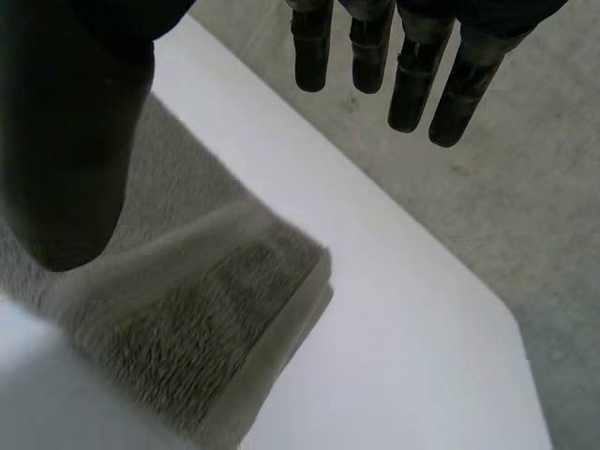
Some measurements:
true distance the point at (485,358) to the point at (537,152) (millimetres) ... 315
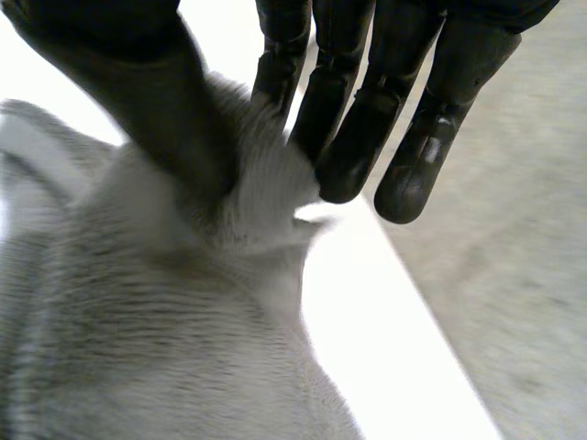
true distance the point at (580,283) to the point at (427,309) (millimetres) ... 207
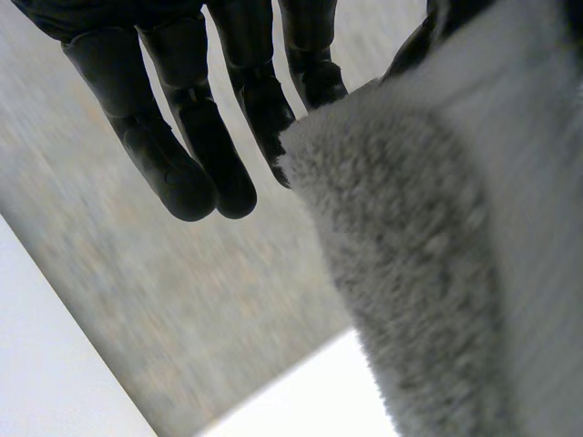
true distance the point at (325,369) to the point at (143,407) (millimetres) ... 336
